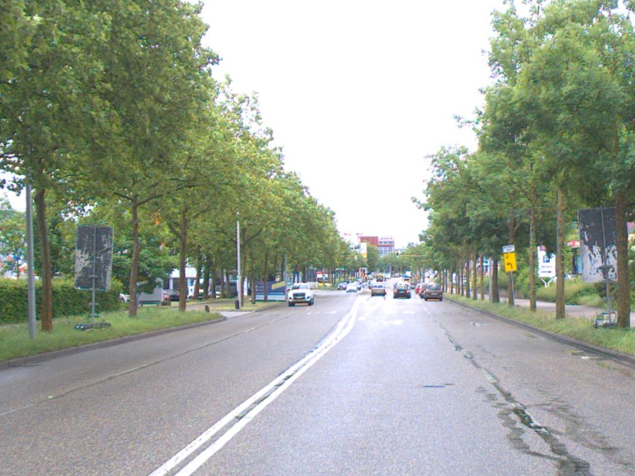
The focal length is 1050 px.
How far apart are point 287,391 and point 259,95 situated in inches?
1570

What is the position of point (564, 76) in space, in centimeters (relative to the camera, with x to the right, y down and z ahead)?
(596, -374, 2509)

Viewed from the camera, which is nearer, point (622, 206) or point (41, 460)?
point (41, 460)

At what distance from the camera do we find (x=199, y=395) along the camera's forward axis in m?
15.0

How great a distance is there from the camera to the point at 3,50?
49.0 ft

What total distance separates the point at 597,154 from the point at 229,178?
21423 mm

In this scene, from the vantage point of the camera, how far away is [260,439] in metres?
10.3

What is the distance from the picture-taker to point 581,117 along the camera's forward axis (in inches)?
962

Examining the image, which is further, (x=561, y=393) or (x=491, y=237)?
(x=491, y=237)

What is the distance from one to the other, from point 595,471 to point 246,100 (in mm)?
46505

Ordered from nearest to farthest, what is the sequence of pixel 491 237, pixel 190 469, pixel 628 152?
pixel 190 469 → pixel 628 152 → pixel 491 237

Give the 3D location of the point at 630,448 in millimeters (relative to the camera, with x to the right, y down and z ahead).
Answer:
(3024, 1937, 9854)

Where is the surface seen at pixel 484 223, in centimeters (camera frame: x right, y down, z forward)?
(984, -82, 6139)

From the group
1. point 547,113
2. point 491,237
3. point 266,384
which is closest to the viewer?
point 266,384

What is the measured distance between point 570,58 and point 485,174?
26553mm

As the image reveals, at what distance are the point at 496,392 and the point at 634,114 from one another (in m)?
12.0

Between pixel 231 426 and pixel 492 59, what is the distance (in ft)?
92.0

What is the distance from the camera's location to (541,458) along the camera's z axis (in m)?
9.24

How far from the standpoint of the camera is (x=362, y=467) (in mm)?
8797

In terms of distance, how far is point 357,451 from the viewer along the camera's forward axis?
970 cm

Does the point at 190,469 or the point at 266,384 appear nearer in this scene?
the point at 190,469

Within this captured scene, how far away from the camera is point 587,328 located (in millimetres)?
29245

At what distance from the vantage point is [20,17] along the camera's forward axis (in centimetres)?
1345
